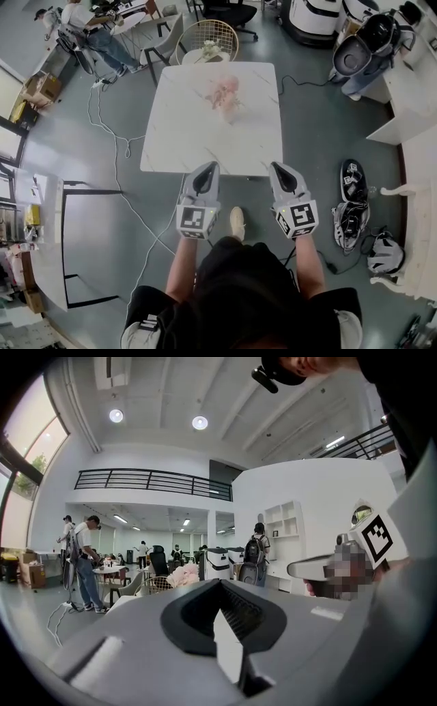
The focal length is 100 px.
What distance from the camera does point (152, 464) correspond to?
306.7 cm

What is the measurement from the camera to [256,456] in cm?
536.7

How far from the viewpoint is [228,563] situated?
251.9 centimetres

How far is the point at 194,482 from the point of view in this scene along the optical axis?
3591 millimetres

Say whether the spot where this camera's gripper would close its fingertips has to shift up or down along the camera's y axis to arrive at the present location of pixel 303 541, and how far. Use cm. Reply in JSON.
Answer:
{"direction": "down", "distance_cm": 17.4}

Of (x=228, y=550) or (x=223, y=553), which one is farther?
(x=228, y=550)

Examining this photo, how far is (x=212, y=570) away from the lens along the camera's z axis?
2283 mm

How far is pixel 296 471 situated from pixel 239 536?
2470 millimetres

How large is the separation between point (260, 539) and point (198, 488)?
2998 millimetres

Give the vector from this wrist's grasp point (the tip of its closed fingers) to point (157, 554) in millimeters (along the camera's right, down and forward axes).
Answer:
(-1248, 456, 1820)

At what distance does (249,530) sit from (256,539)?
4.674ft

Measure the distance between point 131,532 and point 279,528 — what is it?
769.6 cm

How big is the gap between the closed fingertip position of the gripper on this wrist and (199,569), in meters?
2.712

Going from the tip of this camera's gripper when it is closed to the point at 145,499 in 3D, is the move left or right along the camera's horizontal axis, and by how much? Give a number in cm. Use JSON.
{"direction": "left", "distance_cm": 222.8}

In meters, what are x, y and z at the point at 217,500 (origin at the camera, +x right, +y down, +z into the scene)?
(-0.001, -1.078, 3.697)

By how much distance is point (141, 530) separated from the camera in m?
5.778

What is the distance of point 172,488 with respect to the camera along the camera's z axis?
3.298 m

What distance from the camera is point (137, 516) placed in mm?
4120

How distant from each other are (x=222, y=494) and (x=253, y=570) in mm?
3425

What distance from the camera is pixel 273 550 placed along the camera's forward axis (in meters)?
2.252

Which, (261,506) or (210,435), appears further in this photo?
(210,435)

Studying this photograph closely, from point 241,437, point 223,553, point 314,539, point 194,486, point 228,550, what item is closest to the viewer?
point 314,539

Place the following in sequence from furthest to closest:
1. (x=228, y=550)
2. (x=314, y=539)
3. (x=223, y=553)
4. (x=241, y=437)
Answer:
1. (x=241, y=437)
2. (x=228, y=550)
3. (x=223, y=553)
4. (x=314, y=539)

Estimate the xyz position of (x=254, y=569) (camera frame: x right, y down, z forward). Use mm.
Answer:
(604, 651, 1580)

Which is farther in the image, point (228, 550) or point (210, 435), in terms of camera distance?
point (210, 435)

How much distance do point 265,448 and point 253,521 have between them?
16.780ft

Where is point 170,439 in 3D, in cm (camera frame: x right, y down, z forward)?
(-198.4, -380.6, 330.1)
